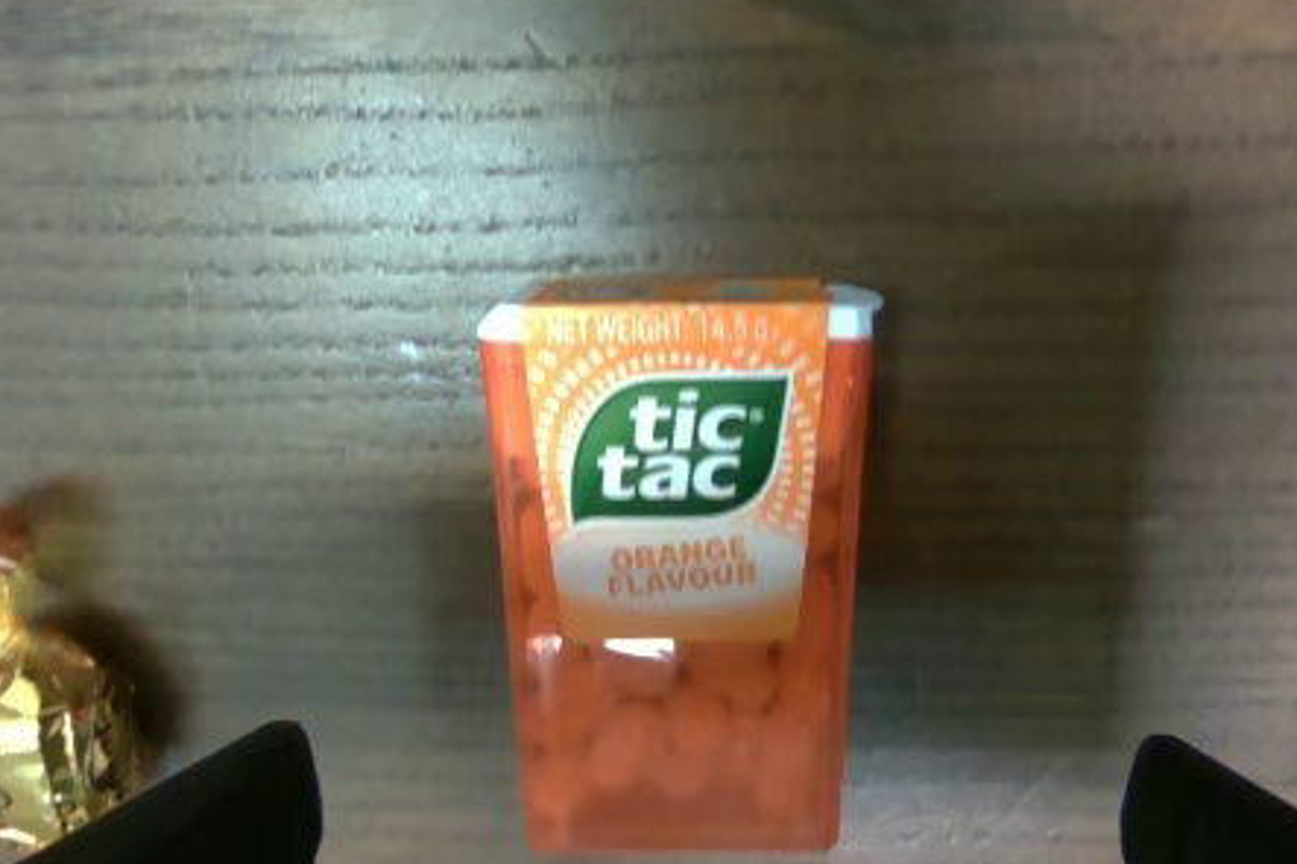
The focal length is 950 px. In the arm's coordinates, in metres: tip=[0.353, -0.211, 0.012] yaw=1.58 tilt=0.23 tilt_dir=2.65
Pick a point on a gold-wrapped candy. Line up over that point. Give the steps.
Gold-wrapped candy: pixel (21, 710)
Where the gripper would land: (698, 747)
Offset right in the picture ≈ -0.074 m
Offset up in the picture ≈ 0.005 m
Picture right, in the arm's axes = (cos(yaw), sin(yaw)) = (cos(1.58), sin(1.58)) = (-0.009, 1.000)
Picture up, in the arm's axes = (-sin(yaw), cos(yaw)) = (-1.000, -0.009)
Move = offset right × picture right + offset up × picture up = -0.074 × (-0.009, 1.000) + 0.005 × (-1.000, -0.009) = (-0.004, -0.074) m
Goal = tip + move = (0.353, -0.211) + (-0.004, -0.074) = (0.349, -0.285) m
Distance to move = √((-0.004)² + (-0.074)²) = 0.074 m
Lined up before moving (within 0.02 m)? 0.074 ≥ 0.02, so no
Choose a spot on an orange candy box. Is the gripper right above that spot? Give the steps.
Orange candy box: pixel (674, 601)
Where the gripper would land: (698, 747)
Offset right in the picture ≈ -0.003 m
Offset up in the picture ≈ 0.018 m
Picture right, in the arm's axes = (cos(yaw), sin(yaw)) = (cos(1.58), sin(1.58)) = (-0.009, 1.000)
Picture up, in the arm's axes = (-sin(yaw), cos(yaw)) = (-1.000, -0.009)
Move = offset right × picture right + offset up × picture up = -0.003 × (-0.009, 1.000) + 0.018 × (-1.000, -0.009) = (-0.018, -0.003) m
Goal = tip + move = (0.353, -0.211) + (-0.018, -0.003) = (0.335, -0.214) m
Distance to move = √((-0.018)² + (-0.003)²) = 0.018 m
Lined up (within 0.02 m)? 0.018 < 0.02, so yes
